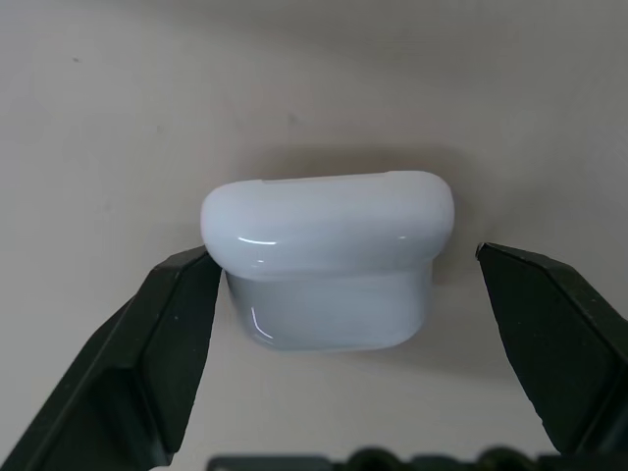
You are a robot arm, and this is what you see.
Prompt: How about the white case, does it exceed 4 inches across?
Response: No.

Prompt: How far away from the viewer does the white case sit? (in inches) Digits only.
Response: 3.0

